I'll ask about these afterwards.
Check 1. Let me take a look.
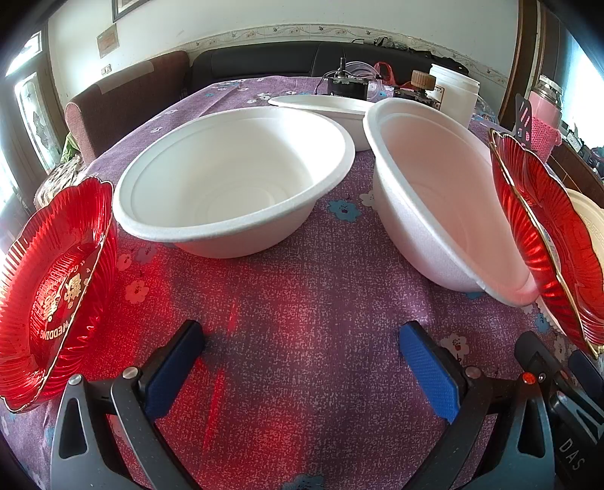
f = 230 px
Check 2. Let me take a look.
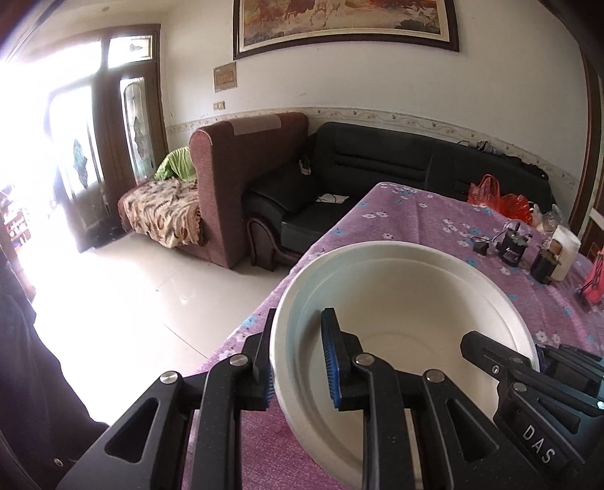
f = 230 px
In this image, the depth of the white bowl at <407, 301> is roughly 151 mm.
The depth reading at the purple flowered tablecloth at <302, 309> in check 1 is 118 mm.
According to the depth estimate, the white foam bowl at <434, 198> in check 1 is 157 mm from the camera.
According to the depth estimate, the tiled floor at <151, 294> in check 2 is 1315 mm from the camera.
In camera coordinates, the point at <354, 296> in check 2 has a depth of 145 mm.
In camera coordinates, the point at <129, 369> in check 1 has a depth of 62 mm.
